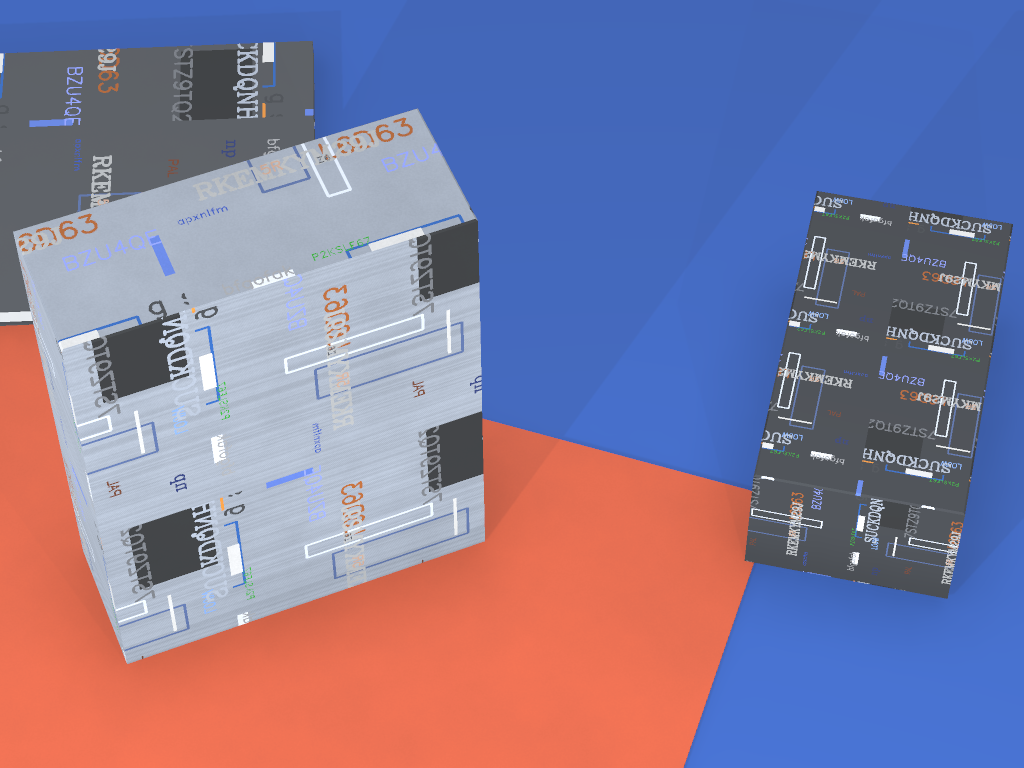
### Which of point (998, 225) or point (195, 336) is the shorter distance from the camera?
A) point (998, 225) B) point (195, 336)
B

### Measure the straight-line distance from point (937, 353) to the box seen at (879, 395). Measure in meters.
0.04 m

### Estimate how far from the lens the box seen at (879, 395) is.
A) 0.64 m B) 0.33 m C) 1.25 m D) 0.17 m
C

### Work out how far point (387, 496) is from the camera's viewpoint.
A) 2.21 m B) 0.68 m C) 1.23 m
C

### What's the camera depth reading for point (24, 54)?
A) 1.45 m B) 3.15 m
A

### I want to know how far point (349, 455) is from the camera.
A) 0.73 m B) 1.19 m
B

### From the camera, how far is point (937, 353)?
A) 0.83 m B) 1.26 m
B

